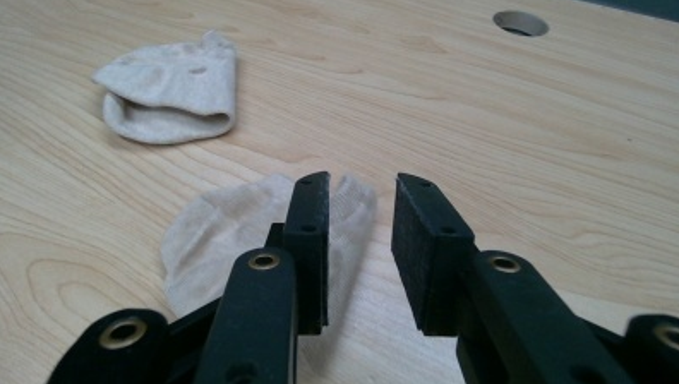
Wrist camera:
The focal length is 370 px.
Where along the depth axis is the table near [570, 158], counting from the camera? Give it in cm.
23.2 cm.
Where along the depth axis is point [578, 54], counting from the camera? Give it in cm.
31.5 cm.
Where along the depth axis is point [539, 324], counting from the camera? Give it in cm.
5.6 cm.
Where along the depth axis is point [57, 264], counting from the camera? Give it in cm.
16.8 cm.
